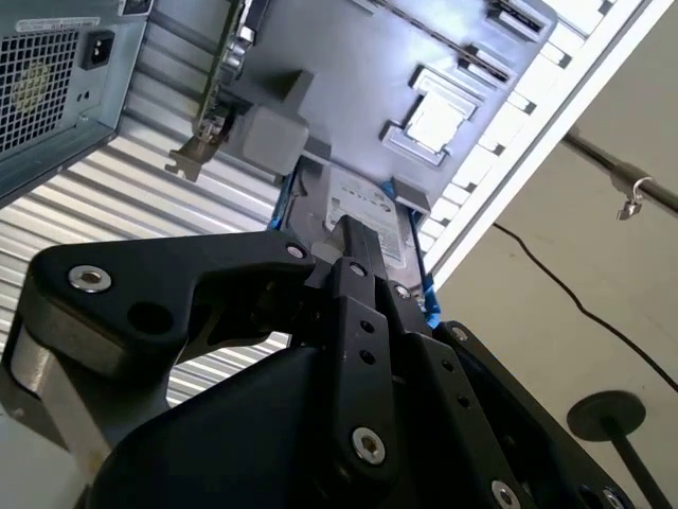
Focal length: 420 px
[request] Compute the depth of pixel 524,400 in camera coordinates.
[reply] about 3.8 in
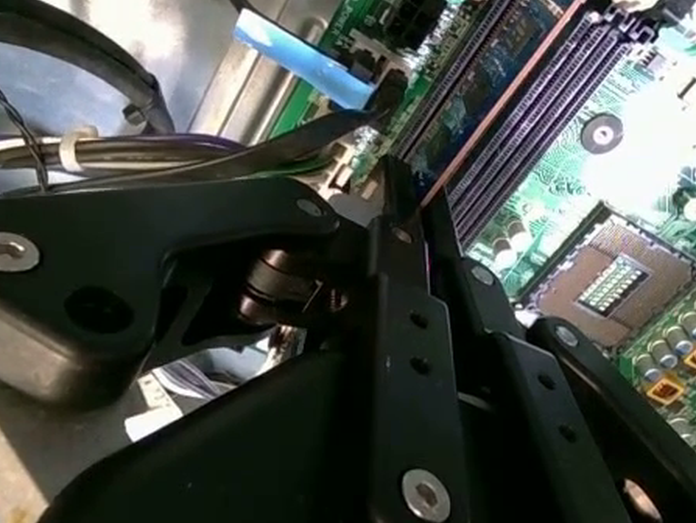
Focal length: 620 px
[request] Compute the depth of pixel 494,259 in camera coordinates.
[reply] about 7.6 in
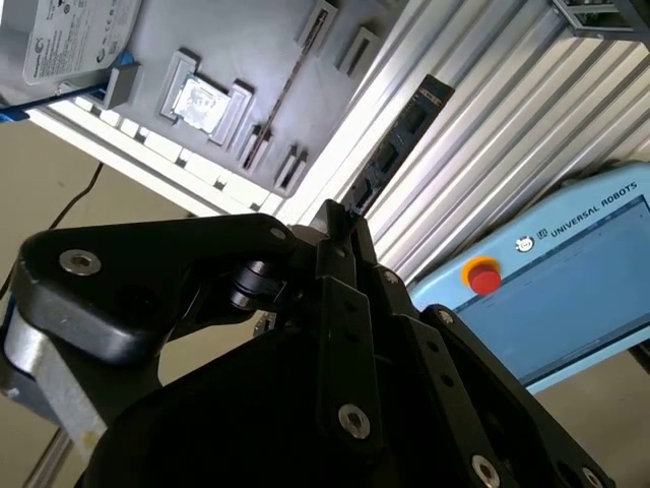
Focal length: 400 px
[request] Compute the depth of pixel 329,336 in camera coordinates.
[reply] about 3.1 in
